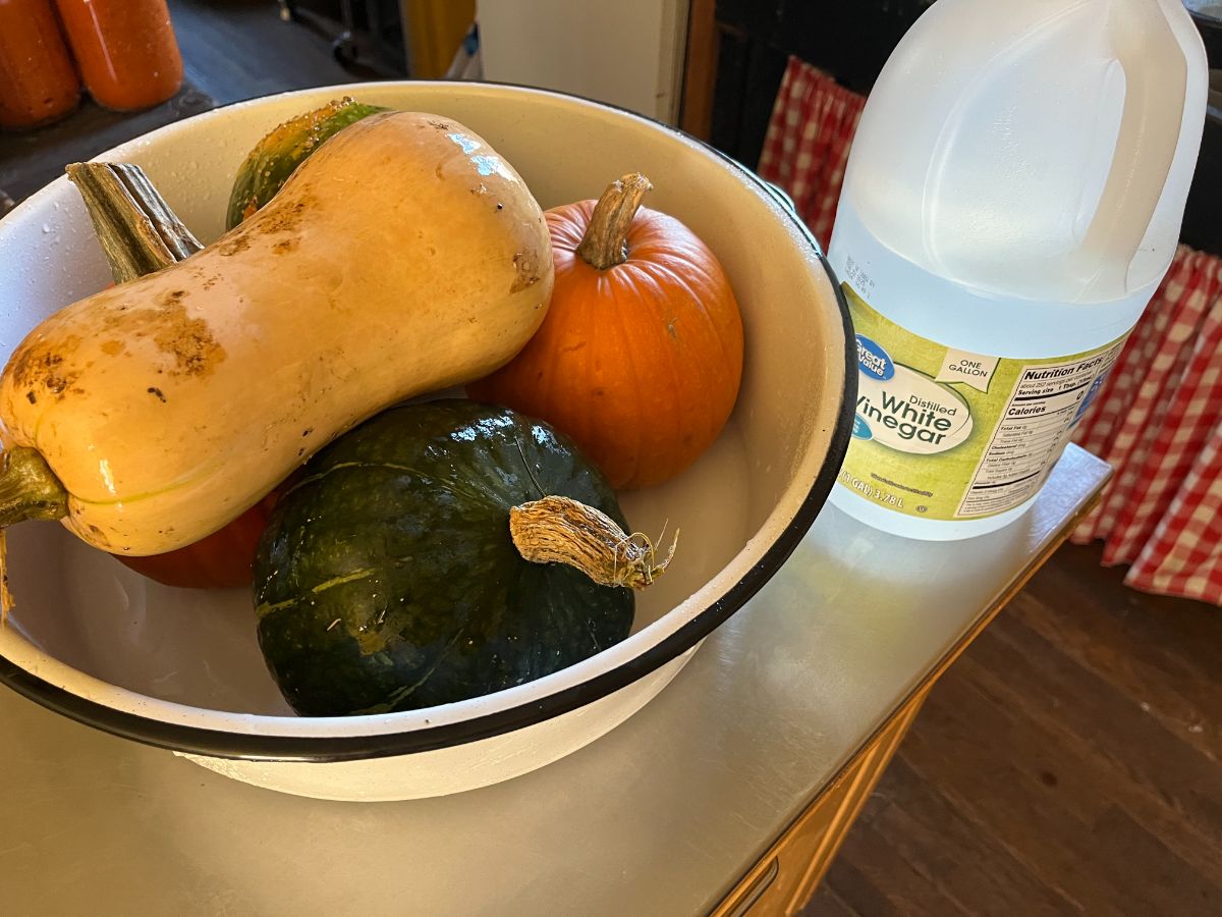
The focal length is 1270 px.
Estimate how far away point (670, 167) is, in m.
0.70
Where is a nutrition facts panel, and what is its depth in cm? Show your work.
Pixel: (1034, 430)
Edge pixels: (960, 518), (1118, 341)
Size in pixels = sqrt((1118 - 960)**2 + (518 - 341)**2) = 237 px
Actual size ~ 11.0 cm
Distance from the camera = focal length * actual size / size in pixels = 1270 * 11.0 / 237 = 58.9 cm
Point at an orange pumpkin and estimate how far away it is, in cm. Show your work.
Pixel: (628, 340)
Edge pixels: (625, 176), (633, 487)
Size in pixels = sqrt((633 - 625)**2 + (487 - 176)**2) = 311 px
Actual size ~ 15.5 cm
Distance from the camera = focal length * actual size / size in pixels = 1270 * 15.5 / 311 = 63.3 cm
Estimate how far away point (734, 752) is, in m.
0.59
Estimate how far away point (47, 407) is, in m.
0.49
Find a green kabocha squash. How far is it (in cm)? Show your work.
Pixel: (441, 561)
Edge pixels: (258, 609), (621, 514)
Size in pixels = sqrt((621 - 258)**2 + (609 - 514)**2) = 375 px
Actual size ~ 15.6 cm
Distance from the camera = focal length * actual size / size in pixels = 1270 * 15.6 / 375 = 52.8 cm
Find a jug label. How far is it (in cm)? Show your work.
Pixel: (958, 420)
Edge pixels: (853, 424), (1080, 415)
Size in pixels = sqrt((1080 - 853)**2 + (424 - 415)**2) = 227 px
Actual size ~ 10.8 cm
Distance from the camera = focal length * actual size / size in pixels = 1270 * 10.8 / 227 = 60.4 cm
